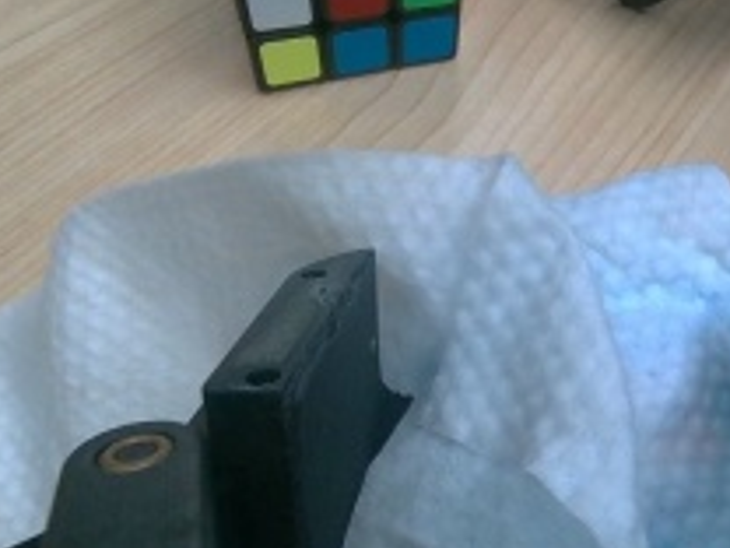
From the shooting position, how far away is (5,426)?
16.3 cm

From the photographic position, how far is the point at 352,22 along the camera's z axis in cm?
19.8

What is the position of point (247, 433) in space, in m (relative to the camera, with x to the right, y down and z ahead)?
(-0.011, 0.015, 0.074)

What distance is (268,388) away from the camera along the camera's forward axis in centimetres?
7.2

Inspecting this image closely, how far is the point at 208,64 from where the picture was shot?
0.219 metres

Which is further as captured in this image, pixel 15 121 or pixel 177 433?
pixel 15 121

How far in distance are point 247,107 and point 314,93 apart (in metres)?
0.018

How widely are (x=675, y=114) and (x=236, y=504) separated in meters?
0.176

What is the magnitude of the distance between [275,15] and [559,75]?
0.260 ft

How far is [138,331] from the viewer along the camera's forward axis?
0.145m

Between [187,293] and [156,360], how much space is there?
1.3cm

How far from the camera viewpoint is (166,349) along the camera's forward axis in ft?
0.470

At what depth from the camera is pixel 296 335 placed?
0.082 metres

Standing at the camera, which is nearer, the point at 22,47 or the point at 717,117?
the point at 717,117

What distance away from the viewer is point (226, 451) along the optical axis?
0.075 m

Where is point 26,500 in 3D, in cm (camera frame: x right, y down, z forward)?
(-5.9, 4.0, 14.6)

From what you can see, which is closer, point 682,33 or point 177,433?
point 177,433
